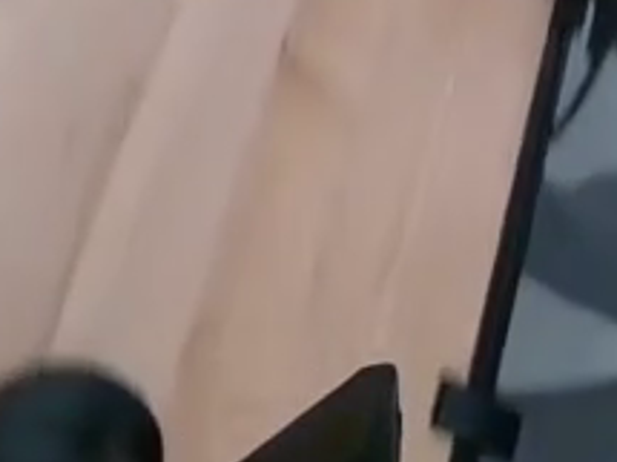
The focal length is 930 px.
What's the camera depth reading for point column 41, row 58? Tell me briefly. Answer: The distance from the camera to point column 41, row 58 is 12.5 inches.
Point column 595, row 165 is how far from the camera? Tell me briefly. Answer: The camera sees point column 595, row 165 at a depth of 20.4 inches.
What's the range from the camera to point column 520, row 196? Tell me briefly. Answer: Looking through the camera, point column 520, row 196 is about 18.4 inches away.
distance from point column 489, row 185 to point column 354, row 454? Tell me briefly. Answer: The estimated distance from point column 354, row 454 to point column 489, row 185 is 15.1 inches.
